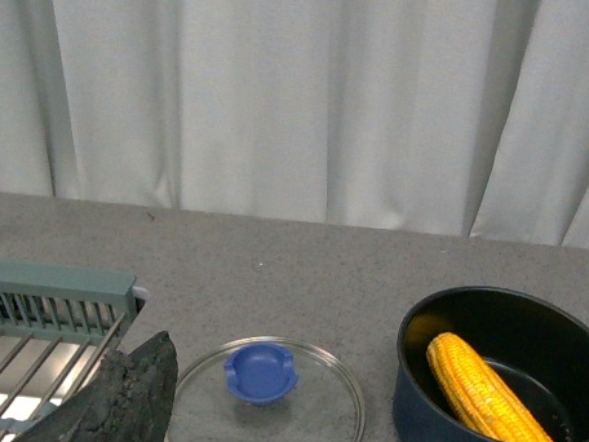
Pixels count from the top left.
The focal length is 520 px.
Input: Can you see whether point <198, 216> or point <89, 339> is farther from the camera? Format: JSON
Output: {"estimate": "point <198, 216>"}
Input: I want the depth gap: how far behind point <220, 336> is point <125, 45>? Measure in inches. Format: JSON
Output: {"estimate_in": 4.6}
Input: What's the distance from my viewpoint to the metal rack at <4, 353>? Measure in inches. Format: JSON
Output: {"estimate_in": 23.7}
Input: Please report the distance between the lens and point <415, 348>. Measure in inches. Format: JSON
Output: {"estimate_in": 17.0}
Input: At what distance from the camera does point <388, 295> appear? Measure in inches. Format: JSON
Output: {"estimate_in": 22.9}
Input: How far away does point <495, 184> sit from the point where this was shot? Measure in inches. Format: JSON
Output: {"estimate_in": 25.1}
